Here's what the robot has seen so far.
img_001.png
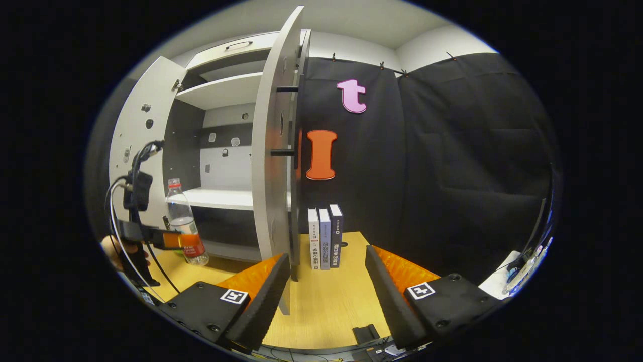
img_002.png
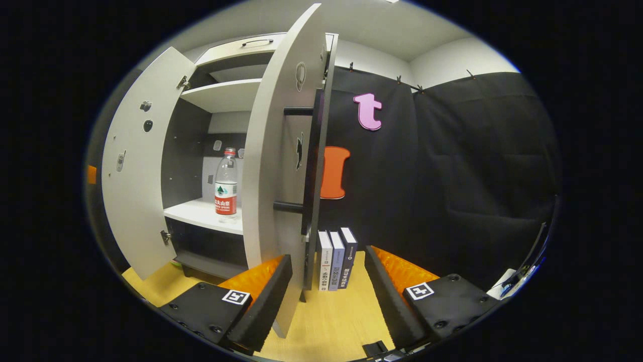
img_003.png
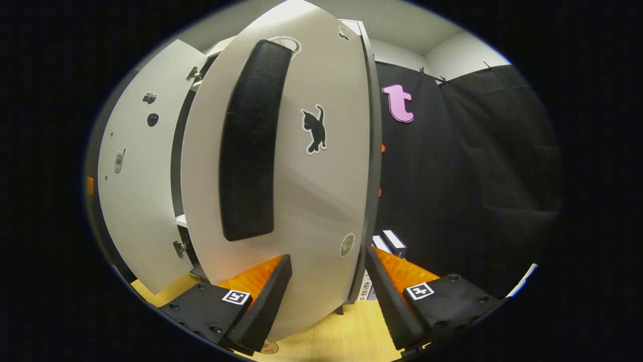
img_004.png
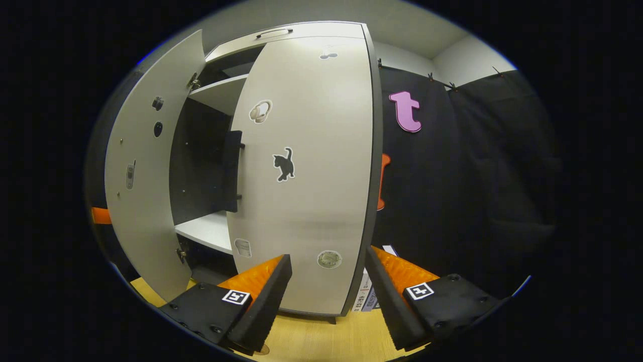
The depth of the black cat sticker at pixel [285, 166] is 9.6 inches.
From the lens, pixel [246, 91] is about 9.3 inches away.
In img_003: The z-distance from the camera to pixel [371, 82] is 9.6 inches.
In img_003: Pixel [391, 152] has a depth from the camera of 29.2 inches.
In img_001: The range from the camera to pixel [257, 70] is 19.7 inches.
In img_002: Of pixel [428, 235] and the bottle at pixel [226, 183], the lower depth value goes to the bottle at pixel [226, 183].
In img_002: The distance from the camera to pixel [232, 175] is 14.8 inches.
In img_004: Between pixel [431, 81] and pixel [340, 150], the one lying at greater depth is pixel [431, 81].
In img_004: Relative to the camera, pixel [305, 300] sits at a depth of 10.7 inches.
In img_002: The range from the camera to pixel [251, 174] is 4.6 inches.
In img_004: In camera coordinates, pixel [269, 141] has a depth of 9.5 inches.
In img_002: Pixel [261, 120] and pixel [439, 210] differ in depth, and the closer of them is pixel [261, 120].
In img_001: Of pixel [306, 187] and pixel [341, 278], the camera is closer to pixel [341, 278].
